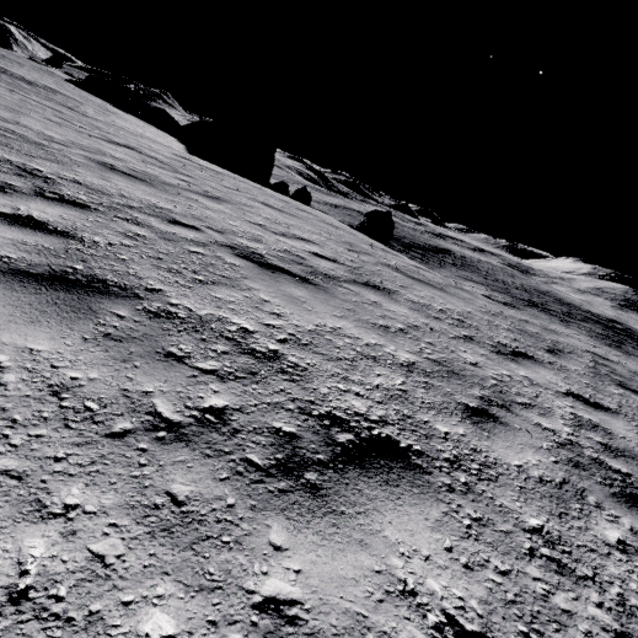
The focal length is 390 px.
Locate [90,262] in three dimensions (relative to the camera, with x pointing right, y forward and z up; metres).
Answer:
(-1.74, 2.98, 0.43)

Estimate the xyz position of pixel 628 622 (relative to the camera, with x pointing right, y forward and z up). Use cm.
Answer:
(132, 163, -129)

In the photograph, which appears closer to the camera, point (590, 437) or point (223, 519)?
point (223, 519)

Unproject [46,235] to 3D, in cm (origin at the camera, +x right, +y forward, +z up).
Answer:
(-220, 315, 67)

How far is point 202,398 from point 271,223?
625 centimetres

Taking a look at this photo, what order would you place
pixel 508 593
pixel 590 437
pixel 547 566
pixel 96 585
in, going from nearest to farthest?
pixel 96 585, pixel 508 593, pixel 547 566, pixel 590 437

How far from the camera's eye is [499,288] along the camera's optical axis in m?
58.5

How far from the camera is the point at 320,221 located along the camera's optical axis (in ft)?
36.1

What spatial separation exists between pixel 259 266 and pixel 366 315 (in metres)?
1.37

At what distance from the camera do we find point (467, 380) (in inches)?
143

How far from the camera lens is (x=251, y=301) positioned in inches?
136

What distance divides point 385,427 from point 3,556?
184cm

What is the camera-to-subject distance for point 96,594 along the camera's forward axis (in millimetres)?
1015

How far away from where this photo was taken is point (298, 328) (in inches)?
129

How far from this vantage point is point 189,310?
2851 mm

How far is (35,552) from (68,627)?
9.5 inches

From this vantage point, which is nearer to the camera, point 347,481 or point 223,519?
point 223,519

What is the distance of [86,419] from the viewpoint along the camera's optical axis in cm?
156

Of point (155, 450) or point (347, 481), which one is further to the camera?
point (347, 481)

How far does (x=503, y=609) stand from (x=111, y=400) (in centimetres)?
182

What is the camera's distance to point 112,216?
14.0 feet

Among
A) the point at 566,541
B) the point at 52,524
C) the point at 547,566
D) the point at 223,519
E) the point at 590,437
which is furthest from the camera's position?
the point at 590,437

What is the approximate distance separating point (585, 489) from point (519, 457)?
0.44 m
